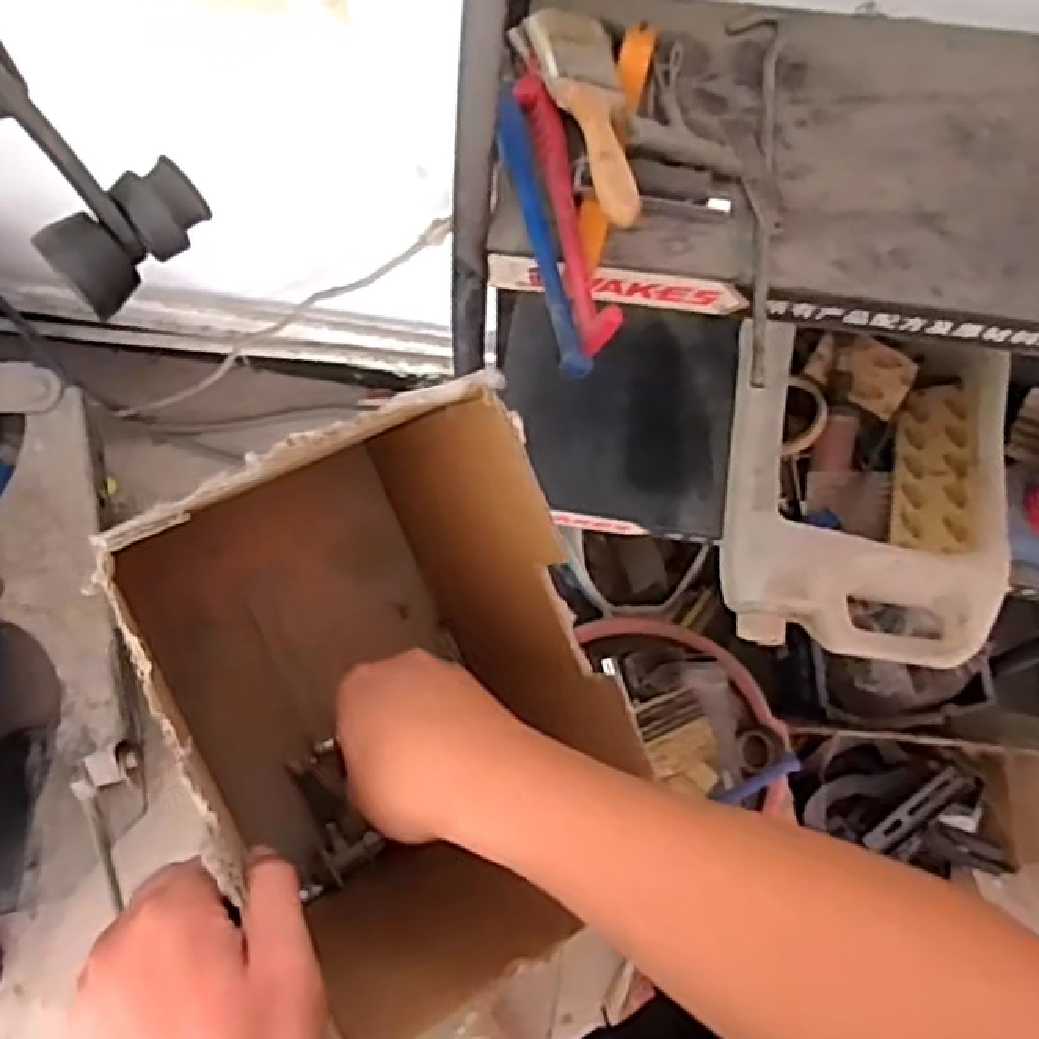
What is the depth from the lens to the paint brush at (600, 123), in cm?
60.8
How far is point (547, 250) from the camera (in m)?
0.603
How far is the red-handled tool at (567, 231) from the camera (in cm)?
60.9
